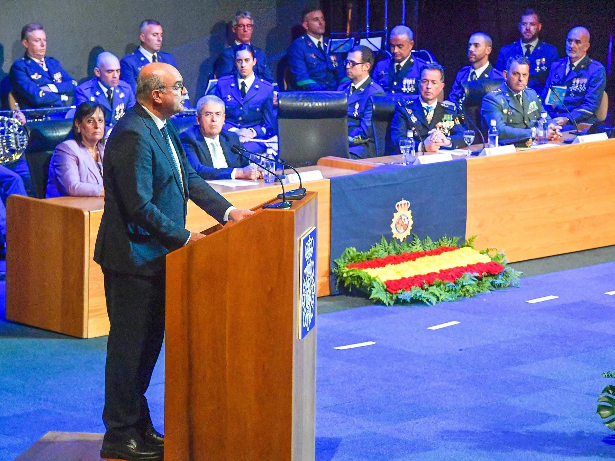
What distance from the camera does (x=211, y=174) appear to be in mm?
9871

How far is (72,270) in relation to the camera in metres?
8.33

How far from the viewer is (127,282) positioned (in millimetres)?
5066

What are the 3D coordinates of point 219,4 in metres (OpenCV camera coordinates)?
(-0.86, -2.20, 18.43)

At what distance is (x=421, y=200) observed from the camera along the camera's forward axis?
1046 cm

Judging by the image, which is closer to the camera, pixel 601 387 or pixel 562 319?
pixel 601 387

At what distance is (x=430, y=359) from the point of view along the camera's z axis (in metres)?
7.88

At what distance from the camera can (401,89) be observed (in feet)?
52.9

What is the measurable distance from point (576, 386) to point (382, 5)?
11.9m

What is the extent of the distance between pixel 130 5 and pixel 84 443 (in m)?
12.0

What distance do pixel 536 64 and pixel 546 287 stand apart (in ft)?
25.9

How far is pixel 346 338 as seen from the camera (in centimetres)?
845

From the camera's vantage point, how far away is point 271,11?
19206 millimetres

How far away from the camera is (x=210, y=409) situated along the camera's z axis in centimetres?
477

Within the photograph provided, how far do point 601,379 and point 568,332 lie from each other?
1279 millimetres

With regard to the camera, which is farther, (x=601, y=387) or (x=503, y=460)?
(x=601, y=387)

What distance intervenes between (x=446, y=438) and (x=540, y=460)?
0.43 metres

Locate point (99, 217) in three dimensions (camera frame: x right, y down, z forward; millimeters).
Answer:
(-911, -58, 8288)

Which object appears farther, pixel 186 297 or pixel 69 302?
pixel 69 302

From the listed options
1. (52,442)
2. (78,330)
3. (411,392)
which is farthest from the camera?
(78,330)

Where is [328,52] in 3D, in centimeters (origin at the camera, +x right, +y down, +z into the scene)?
(19, -166, 1753)

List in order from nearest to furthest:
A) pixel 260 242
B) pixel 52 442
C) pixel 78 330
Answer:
pixel 260 242 < pixel 52 442 < pixel 78 330

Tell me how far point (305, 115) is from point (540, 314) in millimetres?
3311
